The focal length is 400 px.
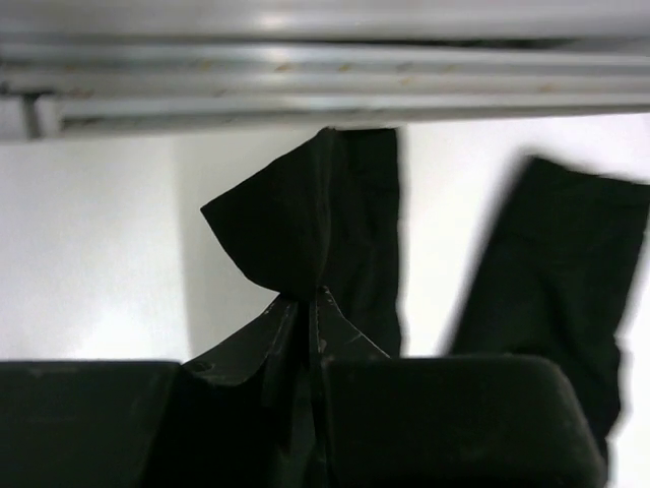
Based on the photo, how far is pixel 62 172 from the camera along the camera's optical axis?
0.240 m

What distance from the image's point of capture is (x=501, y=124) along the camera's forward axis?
1.048 ft

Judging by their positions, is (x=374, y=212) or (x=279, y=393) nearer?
(x=279, y=393)

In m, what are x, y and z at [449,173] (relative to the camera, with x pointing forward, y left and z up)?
(0.315, -0.097, 0.061)

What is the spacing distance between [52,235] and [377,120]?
232 mm

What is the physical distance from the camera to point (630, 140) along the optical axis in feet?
1.184

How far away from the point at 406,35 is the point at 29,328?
0.346 metres

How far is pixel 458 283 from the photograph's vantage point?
339 mm

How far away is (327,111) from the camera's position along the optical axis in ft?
0.967

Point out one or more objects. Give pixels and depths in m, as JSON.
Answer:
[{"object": "leg cuff", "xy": [305, 224], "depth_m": 0.163}]

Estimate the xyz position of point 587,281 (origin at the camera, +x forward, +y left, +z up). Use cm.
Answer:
(36.7, -24.2, -2.9)

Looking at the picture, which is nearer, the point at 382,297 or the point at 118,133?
the point at 118,133

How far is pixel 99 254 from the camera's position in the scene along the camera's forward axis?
10.05 inches

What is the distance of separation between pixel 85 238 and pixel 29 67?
0.360ft

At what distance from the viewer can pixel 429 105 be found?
317mm

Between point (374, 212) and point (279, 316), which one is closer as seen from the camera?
point (279, 316)

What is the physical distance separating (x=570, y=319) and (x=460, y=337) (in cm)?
11.4

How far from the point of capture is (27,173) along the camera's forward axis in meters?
0.235
